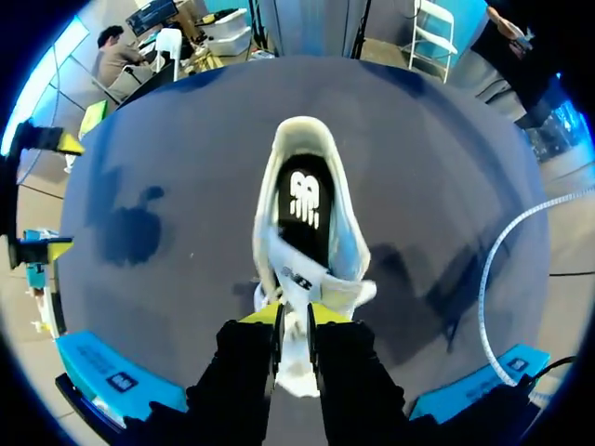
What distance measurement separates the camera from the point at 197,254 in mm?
247

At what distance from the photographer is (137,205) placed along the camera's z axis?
26.7 centimetres

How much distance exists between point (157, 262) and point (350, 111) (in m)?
0.384

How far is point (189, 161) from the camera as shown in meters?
0.270

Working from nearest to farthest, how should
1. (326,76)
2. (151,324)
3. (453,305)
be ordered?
1. (453,305)
2. (151,324)
3. (326,76)

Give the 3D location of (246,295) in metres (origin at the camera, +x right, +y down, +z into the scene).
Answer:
(-0.062, 0.086, 0.235)

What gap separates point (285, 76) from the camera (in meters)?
0.284

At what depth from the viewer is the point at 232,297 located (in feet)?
0.772

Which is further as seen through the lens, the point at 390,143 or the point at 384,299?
the point at 390,143

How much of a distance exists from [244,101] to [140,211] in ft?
0.860

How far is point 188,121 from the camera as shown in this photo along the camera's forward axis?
0.284 m

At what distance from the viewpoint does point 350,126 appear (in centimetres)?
26.0

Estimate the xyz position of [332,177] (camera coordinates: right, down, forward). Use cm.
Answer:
(3.1, -4.3, 16.2)

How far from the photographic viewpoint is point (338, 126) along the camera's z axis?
261 millimetres

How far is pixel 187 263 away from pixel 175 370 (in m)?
0.201

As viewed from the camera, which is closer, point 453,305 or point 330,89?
point 453,305

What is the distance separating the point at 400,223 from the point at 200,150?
1.039 ft

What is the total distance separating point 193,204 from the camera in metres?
0.258

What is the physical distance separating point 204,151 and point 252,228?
0.150m

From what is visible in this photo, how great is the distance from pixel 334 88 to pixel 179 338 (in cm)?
48.1

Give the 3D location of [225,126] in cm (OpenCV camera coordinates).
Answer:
(-11.4, -16.3, 27.4)

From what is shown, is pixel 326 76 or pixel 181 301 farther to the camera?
pixel 326 76

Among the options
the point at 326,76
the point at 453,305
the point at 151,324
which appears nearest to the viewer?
the point at 453,305
